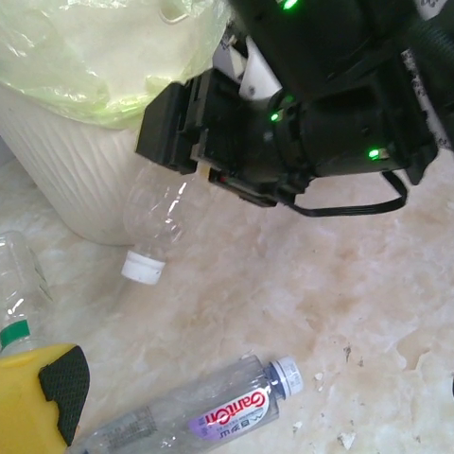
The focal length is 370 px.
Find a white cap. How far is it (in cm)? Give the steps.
Location: (143, 269)
Opposite edges: (124, 262), (160, 275)
Size in the image = √((160 − 124)² + (275 − 262)²) = 38 px
Real size ≈ 3.1 cm
Depth = focal length × real size ÷ size in the image = 370 × 3.1 ÷ 38 = 30.2 cm
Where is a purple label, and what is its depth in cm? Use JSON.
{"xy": [207, 416], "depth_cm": 28.0}
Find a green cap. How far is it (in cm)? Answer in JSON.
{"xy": [13, 332], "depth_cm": 33.2}
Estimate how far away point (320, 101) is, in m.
0.20
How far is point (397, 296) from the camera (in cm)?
40.8
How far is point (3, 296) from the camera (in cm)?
35.9
